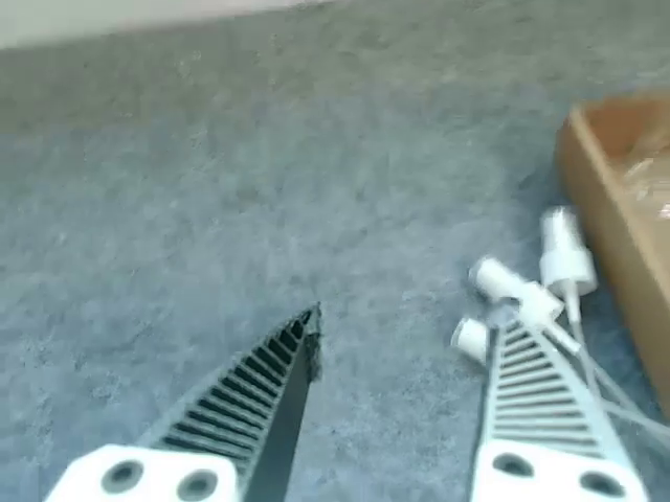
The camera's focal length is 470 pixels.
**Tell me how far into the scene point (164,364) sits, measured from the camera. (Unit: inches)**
~9.6 in

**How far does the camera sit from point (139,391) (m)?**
~0.238 m

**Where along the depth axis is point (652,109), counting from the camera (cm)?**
~24.4 cm

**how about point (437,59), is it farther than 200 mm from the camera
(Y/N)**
Y

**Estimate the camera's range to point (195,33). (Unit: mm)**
~384 mm

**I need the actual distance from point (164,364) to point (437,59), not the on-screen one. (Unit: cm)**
~26.3 cm

